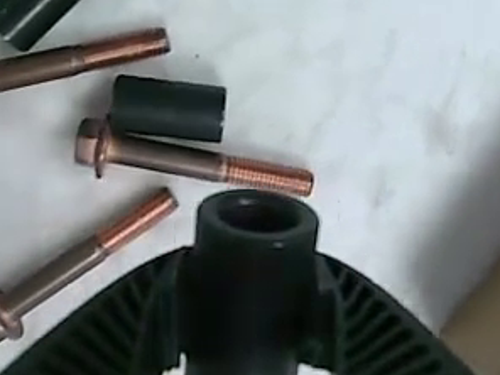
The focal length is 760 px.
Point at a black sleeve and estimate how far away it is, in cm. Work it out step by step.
Position in the image: (254, 326)
Endpoints: (178, 315), (335, 315)
Span in the image = 335 − 178 = 157 px
True span ≈ 2.6 cm
Distance = focal length × true span / span in the image = 760 × 2.6 / 157 = 12.6 cm
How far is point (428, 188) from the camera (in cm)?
24.7
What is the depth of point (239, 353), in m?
0.122
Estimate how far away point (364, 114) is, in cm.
24.2
